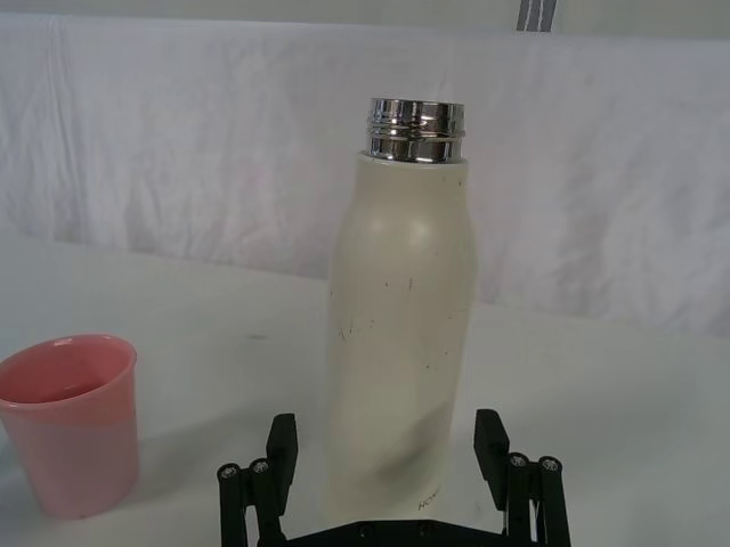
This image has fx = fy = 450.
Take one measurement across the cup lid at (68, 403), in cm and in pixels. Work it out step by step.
Real size ≈ 10.0 cm
Edges: (67, 338), (71, 519)
Size in pixels = √((71 - 67)² + (519 - 338)²) = 181 px
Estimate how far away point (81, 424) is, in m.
0.22
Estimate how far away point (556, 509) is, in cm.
13.2
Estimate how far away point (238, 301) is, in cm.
52.1
